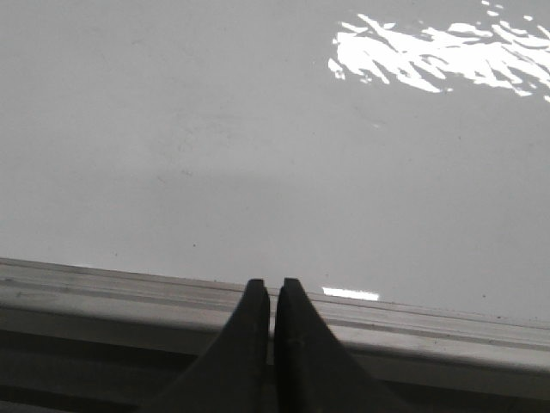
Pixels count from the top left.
Operator: How far in the gripper's pointing direction does the grey edge rail @ (129,288) lie beyond the fingertips? Roughly is fine. Don't use digits.
Robot: two inches
Operator: Looking at the image, does the grey edge rail @ (129,288) sit to the right of the end effector? Yes or no?
Robot: no
